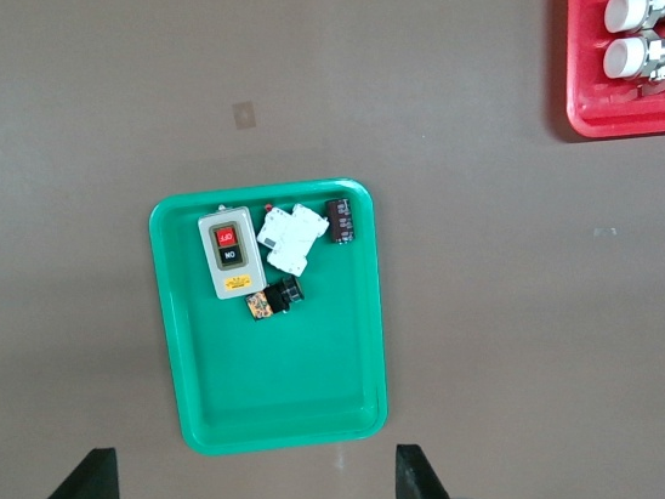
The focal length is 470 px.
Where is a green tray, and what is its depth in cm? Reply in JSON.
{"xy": [261, 369], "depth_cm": 61.3}
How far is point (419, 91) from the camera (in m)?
0.56
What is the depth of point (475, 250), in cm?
59.4
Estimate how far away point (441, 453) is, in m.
0.65
